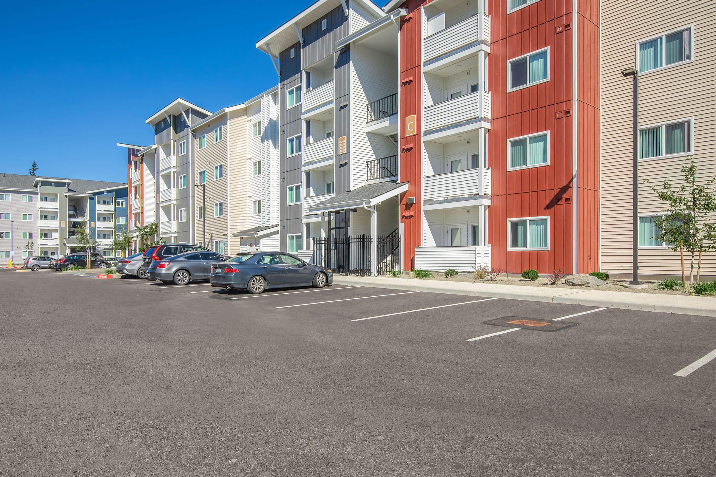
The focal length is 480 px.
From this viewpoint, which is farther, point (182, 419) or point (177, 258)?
point (177, 258)

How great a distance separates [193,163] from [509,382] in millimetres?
44921

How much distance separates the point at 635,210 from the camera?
51.3 feet

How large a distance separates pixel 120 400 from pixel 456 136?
1906cm

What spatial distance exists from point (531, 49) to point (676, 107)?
5.62 metres

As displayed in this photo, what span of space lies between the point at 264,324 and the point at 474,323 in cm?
427

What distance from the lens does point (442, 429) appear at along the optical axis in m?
4.20

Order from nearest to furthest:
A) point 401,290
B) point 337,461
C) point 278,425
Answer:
1. point 337,461
2. point 278,425
3. point 401,290

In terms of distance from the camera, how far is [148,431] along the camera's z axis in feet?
13.8

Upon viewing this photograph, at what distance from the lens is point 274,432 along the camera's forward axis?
4160 millimetres

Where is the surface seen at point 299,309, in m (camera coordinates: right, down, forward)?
(-1.50, 1.80, 12.12)

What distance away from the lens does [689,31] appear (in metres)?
16.8

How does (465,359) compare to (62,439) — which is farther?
(465,359)

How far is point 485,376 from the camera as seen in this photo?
5.87 metres

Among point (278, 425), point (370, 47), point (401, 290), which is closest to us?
point (278, 425)

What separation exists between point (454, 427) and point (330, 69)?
2925 cm

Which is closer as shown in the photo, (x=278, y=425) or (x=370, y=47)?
(x=278, y=425)

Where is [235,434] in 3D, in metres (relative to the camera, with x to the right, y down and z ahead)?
(-1.06, 1.69, 4.11)

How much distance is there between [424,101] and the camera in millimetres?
22500

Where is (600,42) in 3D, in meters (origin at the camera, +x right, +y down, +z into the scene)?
(9.71, -7.86, 19.16)

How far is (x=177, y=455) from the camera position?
12.2ft

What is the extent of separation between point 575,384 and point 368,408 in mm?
2525

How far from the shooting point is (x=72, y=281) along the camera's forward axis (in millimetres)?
25969
